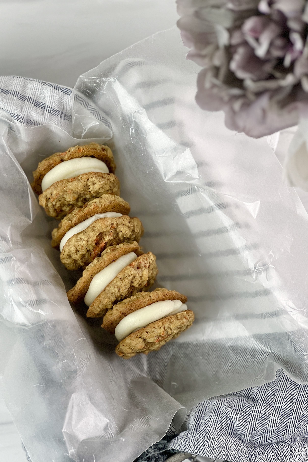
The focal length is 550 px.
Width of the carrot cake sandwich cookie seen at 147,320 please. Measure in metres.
0.066 m
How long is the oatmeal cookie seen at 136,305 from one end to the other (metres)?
0.064 m
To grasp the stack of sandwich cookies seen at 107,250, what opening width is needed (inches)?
2.7 in
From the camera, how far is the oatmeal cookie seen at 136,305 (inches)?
17.6 in
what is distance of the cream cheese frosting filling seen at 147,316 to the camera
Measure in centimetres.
44.3 cm
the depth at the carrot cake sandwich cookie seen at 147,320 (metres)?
0.444 m
